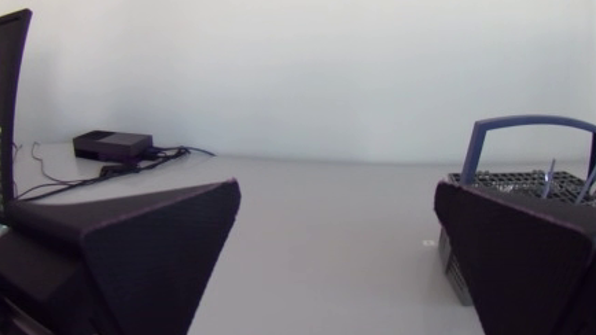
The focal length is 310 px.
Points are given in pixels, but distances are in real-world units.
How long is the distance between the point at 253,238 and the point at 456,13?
28.20 inches

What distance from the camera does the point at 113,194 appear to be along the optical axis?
0.578 meters

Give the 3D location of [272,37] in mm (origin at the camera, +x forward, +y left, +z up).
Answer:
(750, 71, 330)

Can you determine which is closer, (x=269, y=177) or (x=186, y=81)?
(x=269, y=177)

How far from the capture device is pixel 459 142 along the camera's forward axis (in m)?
0.771

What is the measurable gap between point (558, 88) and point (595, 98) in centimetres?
19.2

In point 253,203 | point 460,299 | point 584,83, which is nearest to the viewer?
point 460,299

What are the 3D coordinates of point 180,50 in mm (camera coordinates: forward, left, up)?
(795, 342, 316)

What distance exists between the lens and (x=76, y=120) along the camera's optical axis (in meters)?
0.932

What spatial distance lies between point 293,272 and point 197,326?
5.89 inches

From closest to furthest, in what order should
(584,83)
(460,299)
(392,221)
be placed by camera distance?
1. (460,299)
2. (392,221)
3. (584,83)

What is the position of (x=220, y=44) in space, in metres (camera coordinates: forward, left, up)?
(0.775, 0.217, 0.321)

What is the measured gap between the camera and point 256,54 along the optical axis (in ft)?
2.528

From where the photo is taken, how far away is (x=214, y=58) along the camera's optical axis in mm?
789

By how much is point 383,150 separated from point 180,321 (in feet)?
2.566

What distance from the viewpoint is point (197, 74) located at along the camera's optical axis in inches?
31.96

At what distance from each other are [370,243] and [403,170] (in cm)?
34.6

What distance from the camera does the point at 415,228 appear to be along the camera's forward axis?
0.492 meters

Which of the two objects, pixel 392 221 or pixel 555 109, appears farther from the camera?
pixel 555 109

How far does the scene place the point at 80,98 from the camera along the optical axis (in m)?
0.901

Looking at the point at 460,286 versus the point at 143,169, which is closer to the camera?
the point at 460,286

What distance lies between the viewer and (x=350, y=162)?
81.7 cm

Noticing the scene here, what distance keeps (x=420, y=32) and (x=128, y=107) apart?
0.893 meters
